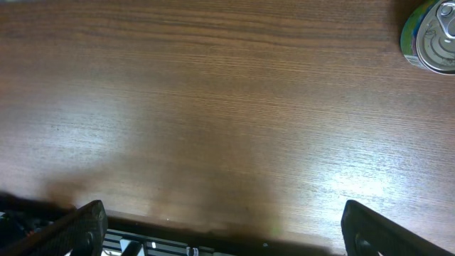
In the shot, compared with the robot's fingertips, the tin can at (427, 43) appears higher.
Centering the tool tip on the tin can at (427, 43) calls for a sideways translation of 0.188 metres right.
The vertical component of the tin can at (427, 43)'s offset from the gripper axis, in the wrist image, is 0.054 metres up.
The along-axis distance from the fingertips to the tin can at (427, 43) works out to 0.157 metres.
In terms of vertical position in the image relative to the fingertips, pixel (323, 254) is further down.
